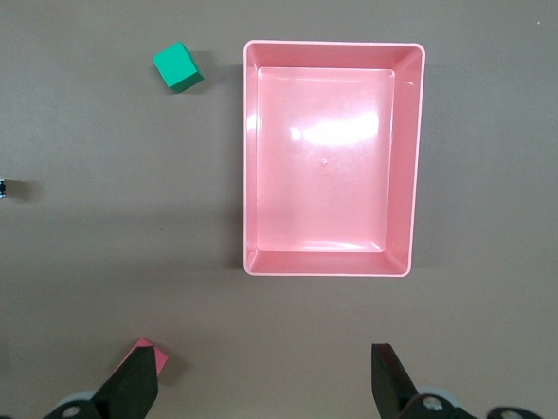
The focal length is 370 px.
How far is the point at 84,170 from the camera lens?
61.2cm

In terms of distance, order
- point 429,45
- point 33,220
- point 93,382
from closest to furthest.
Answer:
1. point 429,45
2. point 33,220
3. point 93,382

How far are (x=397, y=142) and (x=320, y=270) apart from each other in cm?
23.4

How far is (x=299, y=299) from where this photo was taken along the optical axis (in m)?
0.637

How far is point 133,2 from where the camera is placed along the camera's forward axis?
22.52 inches

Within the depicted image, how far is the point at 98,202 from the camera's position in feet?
2.031

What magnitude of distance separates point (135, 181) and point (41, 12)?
0.951 feet

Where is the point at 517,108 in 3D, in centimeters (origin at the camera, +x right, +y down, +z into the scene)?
(38.7, -16.3, 58.2)

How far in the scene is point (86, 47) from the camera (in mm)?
583

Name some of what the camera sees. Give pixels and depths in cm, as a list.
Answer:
- pink tray (414, 158): 51.9 cm
- matte green cube (177, 67): 53.5 cm

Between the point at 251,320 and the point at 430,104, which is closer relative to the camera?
the point at 430,104

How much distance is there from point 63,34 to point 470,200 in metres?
0.706

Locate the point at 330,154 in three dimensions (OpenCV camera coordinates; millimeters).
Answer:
(84, -89, 602)

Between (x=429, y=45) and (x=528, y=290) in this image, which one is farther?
(x=528, y=290)

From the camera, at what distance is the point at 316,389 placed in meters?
0.662

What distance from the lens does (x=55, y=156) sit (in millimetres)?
609

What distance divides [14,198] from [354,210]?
57.0cm

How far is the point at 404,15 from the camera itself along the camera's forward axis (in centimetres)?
56.6
